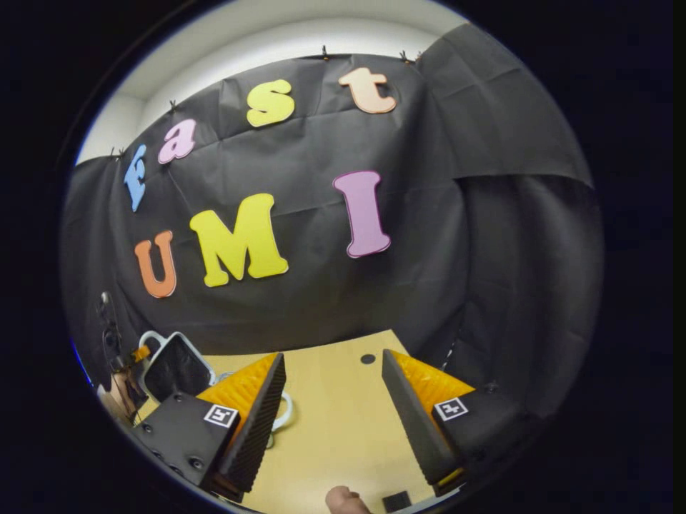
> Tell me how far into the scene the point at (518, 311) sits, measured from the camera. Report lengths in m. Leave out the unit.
0.628
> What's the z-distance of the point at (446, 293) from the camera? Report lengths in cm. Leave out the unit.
81.3
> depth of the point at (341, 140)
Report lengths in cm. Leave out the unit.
69.4
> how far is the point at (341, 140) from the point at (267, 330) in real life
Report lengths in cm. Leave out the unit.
83.8
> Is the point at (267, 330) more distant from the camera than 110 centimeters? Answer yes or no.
No
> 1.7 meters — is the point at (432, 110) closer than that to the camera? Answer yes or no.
Yes
